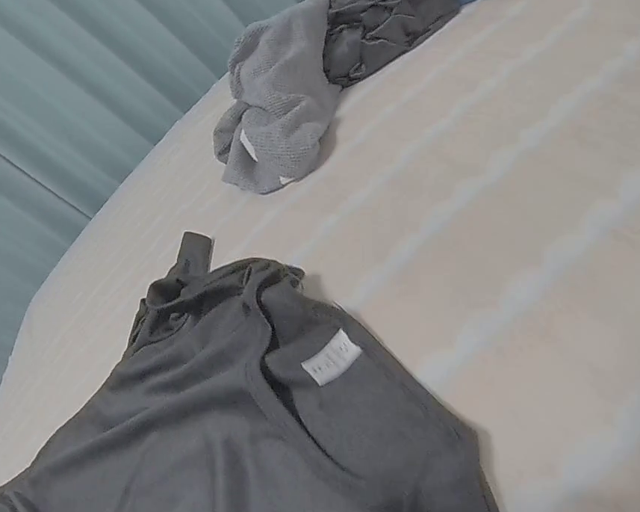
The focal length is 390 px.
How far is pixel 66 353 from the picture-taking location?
559 mm

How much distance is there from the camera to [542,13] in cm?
30.8

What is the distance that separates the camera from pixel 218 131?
503 millimetres

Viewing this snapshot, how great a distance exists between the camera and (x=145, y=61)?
132.4cm

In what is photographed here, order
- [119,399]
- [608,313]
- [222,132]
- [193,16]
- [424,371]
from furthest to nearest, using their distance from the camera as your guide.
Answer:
1. [193,16]
2. [222,132]
3. [119,399]
4. [424,371]
5. [608,313]

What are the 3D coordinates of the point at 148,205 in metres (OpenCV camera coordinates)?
(-0.331, -0.105, 0.721)

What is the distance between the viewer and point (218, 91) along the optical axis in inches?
39.97

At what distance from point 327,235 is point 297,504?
0.610 ft

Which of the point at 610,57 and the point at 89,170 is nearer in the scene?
the point at 610,57

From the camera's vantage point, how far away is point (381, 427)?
169 mm

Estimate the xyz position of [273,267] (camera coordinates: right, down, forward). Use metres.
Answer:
(-0.032, 0.008, 0.271)

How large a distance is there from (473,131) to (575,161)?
0.082 m

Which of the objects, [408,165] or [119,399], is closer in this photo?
[408,165]

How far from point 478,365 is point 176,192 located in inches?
23.13

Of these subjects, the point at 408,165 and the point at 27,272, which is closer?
the point at 408,165

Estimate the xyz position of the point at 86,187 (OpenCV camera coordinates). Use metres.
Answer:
(-0.968, -0.319, 1.483)

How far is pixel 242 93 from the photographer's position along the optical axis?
16.56 inches

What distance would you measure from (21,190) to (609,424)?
6.194ft

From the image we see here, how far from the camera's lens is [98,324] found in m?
0.519

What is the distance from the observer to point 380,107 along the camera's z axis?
369mm

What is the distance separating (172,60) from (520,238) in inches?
59.76

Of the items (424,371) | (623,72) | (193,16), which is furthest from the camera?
(193,16)

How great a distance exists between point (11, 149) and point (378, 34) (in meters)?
1.572
